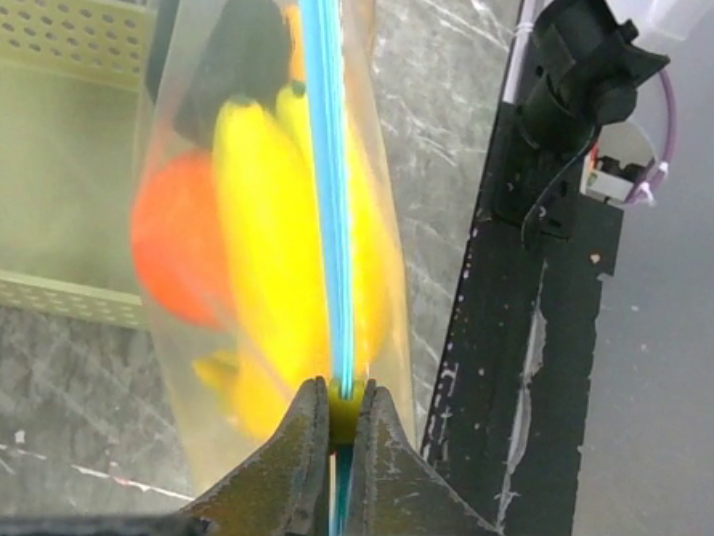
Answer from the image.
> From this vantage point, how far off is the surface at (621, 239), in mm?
~578 millimeters
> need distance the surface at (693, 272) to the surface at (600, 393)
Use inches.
~5.9 inches
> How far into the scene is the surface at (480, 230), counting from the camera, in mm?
~558 millimeters
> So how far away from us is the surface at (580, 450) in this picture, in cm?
~49.5 centimeters
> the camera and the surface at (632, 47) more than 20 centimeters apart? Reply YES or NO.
YES
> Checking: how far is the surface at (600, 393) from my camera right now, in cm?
~51.8 centimeters
